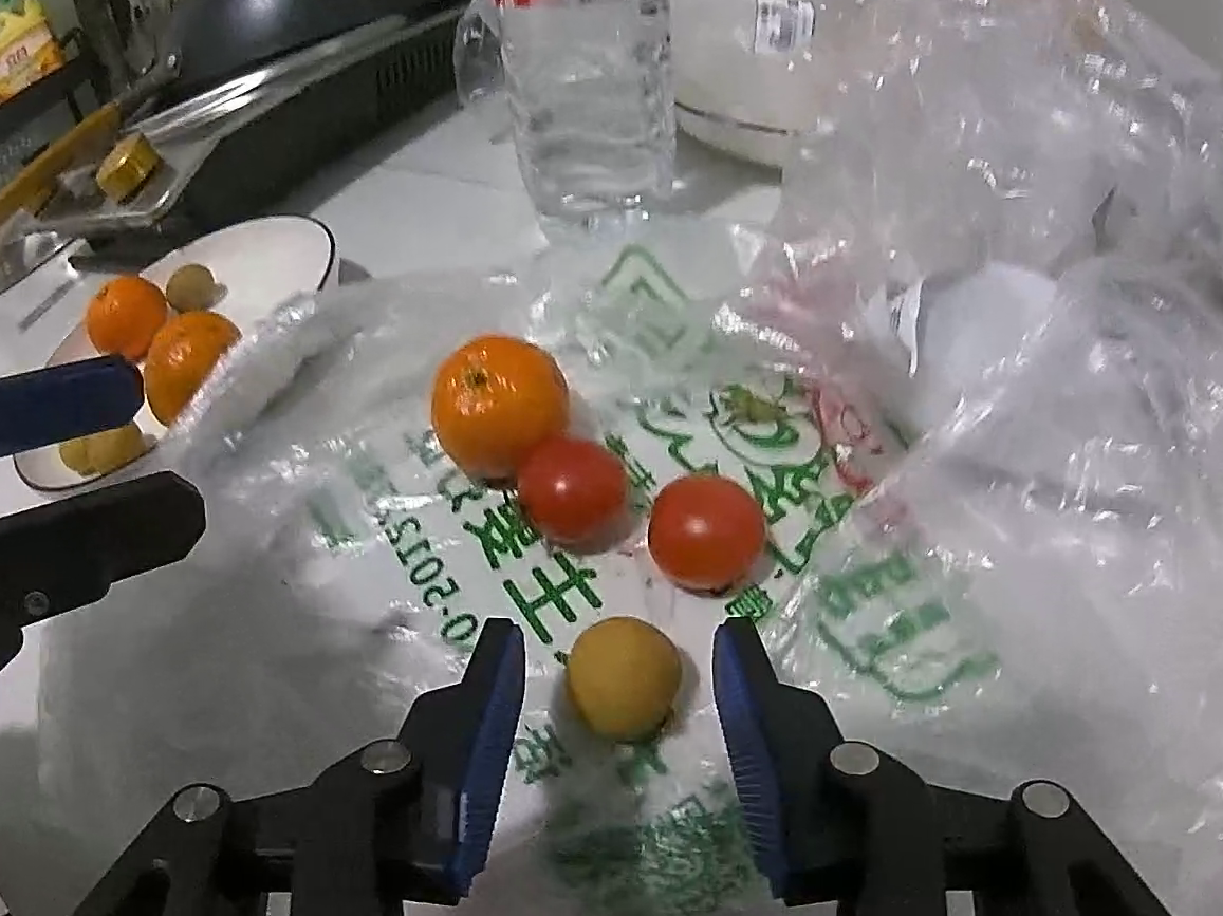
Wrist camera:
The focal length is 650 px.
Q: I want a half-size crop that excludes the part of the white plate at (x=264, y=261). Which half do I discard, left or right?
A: left
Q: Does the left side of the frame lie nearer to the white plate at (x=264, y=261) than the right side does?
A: yes
